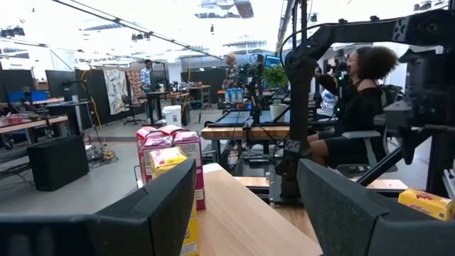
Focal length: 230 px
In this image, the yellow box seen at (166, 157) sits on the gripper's left.
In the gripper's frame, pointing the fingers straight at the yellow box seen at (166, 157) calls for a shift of 8.5 cm left and 6.9 cm down.
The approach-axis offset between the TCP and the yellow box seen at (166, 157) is 14.9 cm.
